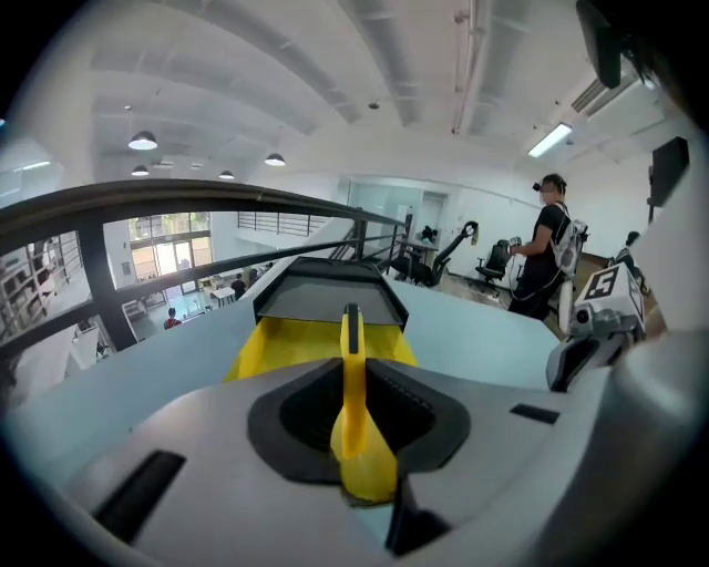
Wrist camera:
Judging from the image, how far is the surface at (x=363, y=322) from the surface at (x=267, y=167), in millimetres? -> 6740 millimetres
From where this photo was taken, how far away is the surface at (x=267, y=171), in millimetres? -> 4822 millimetres
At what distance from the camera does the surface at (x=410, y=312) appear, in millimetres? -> 372 millimetres
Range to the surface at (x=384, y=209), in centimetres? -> 463.6 centimetres
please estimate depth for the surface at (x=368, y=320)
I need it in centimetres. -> 22.2 centimetres
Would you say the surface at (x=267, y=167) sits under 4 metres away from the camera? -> no
